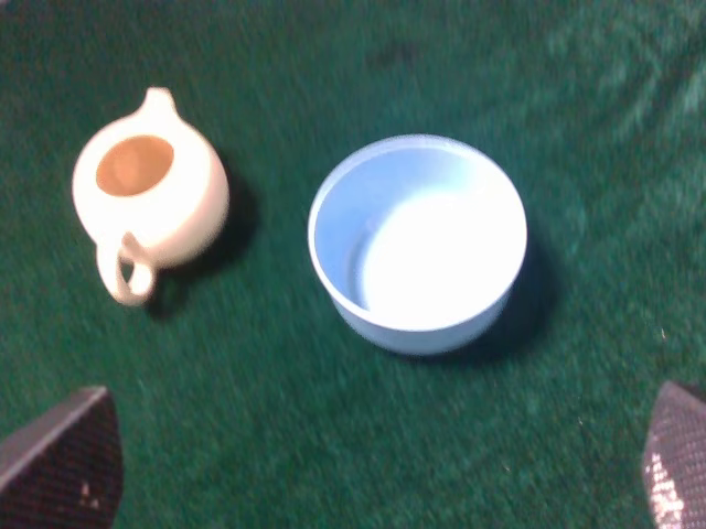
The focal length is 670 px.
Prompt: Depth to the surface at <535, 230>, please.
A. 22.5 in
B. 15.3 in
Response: B

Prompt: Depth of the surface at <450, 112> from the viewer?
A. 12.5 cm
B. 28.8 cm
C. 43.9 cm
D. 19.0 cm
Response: C

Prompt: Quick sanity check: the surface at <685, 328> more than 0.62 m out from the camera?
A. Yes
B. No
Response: B

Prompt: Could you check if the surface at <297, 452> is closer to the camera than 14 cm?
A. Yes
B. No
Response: B

